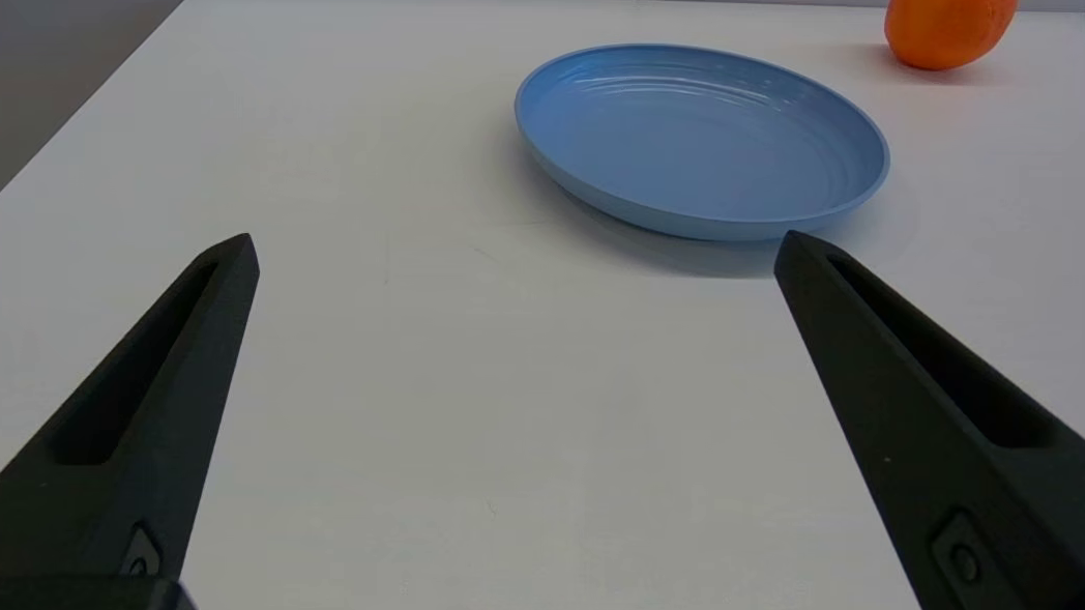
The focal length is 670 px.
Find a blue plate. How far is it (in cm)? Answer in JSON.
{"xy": [703, 141], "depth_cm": 39.7}
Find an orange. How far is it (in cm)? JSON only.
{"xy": [950, 11], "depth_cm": 44.9}
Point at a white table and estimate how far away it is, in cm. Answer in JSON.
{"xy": [383, 397], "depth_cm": 25.5}
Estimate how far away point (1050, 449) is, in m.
0.07
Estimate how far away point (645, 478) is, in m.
0.23
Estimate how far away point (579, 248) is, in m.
0.33
